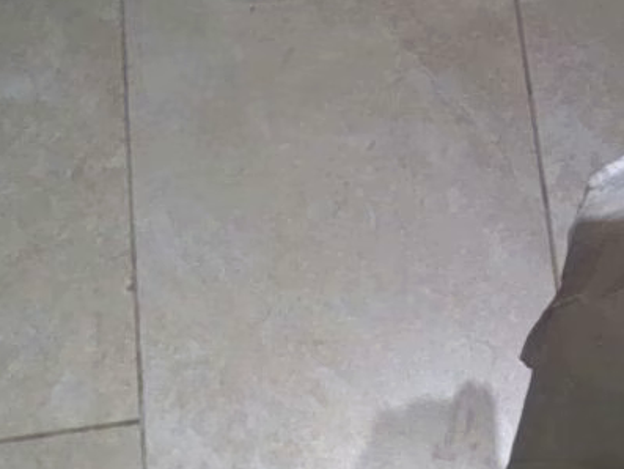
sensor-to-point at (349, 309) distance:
33.6 in
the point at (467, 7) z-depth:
35.2 in
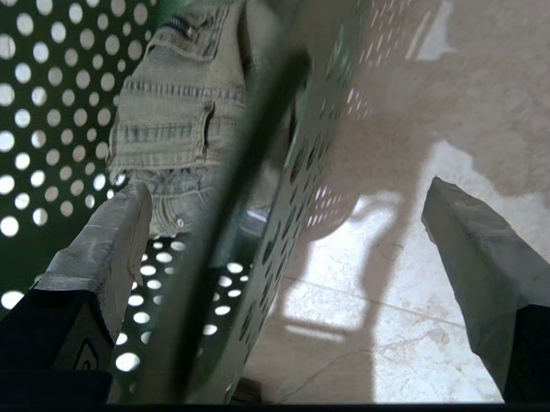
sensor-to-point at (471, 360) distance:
16.6 in
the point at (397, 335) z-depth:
17.3 in
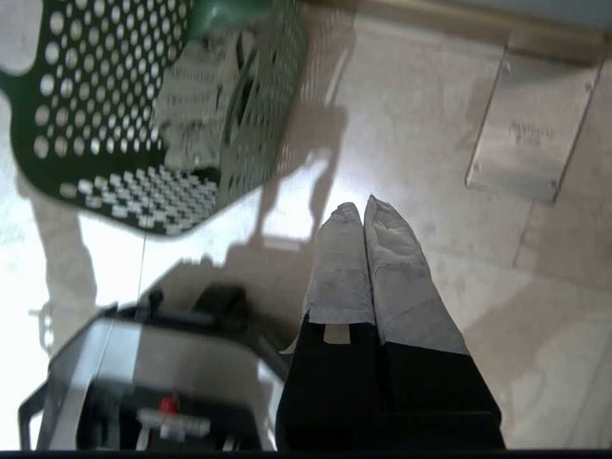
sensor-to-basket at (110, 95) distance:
25.5 in
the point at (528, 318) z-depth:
28.6 in
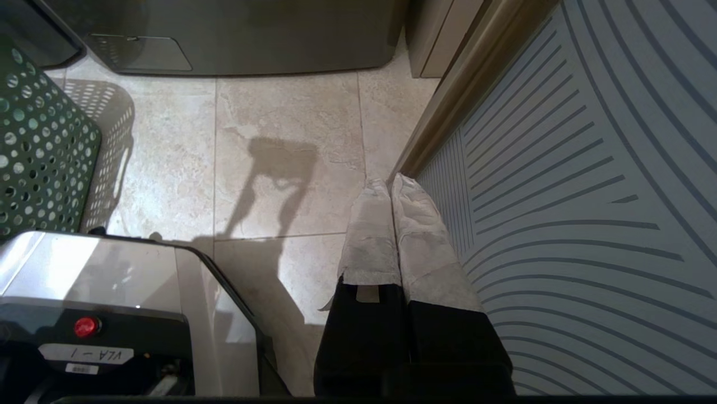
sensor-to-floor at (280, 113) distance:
33.6 in
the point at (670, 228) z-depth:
6.1 in
